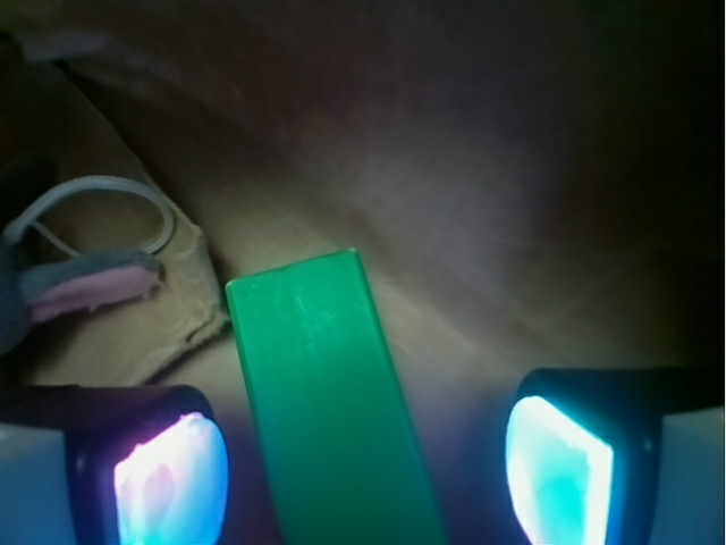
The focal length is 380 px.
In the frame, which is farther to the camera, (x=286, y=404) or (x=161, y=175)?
(x=161, y=175)

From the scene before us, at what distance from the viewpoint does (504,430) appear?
0.264 ft

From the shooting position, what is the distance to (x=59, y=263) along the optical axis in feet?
0.25

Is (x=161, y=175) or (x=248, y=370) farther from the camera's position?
(x=161, y=175)

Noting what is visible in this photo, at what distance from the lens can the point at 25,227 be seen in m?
0.08

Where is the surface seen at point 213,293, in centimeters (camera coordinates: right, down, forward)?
(-3.0, 0.4, 8.6)

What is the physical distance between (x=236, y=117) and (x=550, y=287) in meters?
0.08

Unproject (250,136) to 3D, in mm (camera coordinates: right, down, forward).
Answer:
(-24, -35, 93)

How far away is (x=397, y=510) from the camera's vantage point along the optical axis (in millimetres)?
67

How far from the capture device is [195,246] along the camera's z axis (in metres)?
0.09

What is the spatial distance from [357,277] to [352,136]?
0.03 meters

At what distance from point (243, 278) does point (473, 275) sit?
0.05 metres

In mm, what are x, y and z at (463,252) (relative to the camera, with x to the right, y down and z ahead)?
(26, -6, 82)

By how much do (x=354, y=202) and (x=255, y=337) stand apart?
0.04 metres

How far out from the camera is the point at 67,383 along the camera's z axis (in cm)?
8.7

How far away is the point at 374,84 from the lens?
0.232 ft

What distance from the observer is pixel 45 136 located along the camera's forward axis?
9.9 cm

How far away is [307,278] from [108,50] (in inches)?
3.14

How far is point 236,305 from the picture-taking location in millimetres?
77

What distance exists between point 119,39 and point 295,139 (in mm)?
49
